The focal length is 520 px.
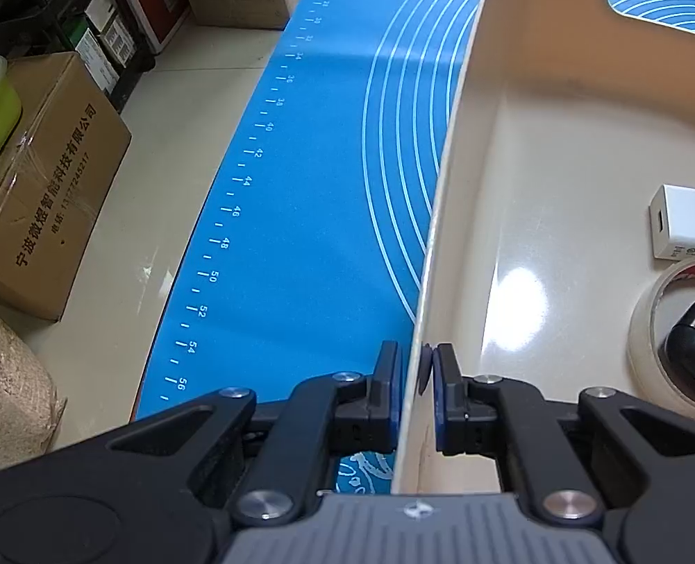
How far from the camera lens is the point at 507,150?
0.872ft

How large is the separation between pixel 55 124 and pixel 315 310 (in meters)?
0.683

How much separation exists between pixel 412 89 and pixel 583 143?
4.24 inches

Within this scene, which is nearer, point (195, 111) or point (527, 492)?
point (527, 492)

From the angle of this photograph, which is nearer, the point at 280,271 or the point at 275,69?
the point at 280,271

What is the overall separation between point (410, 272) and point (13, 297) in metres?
0.704

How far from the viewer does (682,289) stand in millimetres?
222

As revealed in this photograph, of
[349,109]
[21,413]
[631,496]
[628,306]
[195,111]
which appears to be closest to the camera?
[631,496]

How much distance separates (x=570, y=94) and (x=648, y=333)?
0.154 m

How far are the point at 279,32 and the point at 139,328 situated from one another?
2.087ft

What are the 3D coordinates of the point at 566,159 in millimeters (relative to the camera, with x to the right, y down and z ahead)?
(119, -66, 261)

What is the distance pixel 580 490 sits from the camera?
6.0 centimetres

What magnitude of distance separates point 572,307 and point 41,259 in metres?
0.770

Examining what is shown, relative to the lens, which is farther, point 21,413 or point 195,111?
point 195,111

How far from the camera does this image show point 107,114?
816 mm

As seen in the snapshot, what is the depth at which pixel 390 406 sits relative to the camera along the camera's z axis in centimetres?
10.6

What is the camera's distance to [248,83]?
91.5cm

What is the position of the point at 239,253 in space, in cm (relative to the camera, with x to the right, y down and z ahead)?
(-5.7, -1.4, 27.0)

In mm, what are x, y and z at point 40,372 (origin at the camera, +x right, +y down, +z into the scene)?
(-486, 151, 706)

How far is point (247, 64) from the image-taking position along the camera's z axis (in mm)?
936

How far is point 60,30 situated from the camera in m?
0.707

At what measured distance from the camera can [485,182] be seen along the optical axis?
254mm

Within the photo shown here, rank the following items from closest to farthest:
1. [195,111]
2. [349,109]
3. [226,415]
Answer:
[226,415] → [349,109] → [195,111]
